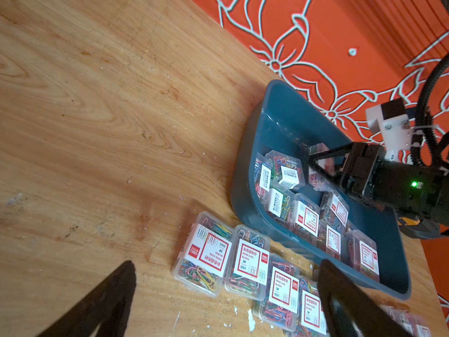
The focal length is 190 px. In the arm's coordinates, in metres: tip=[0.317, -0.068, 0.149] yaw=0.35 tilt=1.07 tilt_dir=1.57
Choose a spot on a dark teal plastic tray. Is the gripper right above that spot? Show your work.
Dark teal plastic tray: at (287, 125)
Going straight down, the gripper lands at: (158, 272)
Offset right in the picture ≈ 0.212 m
Offset up in the picture ≈ 0.247 m
Picture right, in the arm's axes = (cos(yaw), sin(yaw)) = (cos(0.35), sin(0.35)) = (0.939, 0.343)
Picture up, in the arm's axes = (-sin(yaw), cos(yaw)) = (-0.343, 0.939)
Move = offset right · picture right + offset up · picture up = 0.212 · (0.939, 0.343) + 0.247 · (-0.343, 0.939) = (0.114, 0.305) m
Goal = tip + move = (0.317, -0.068) + (0.114, 0.305) = (0.431, 0.237) m
Distance to move = √(0.114² + 0.305²) = 0.326 m
Lined up (within 0.02 m)? 0.326 ≥ 0.02, so no
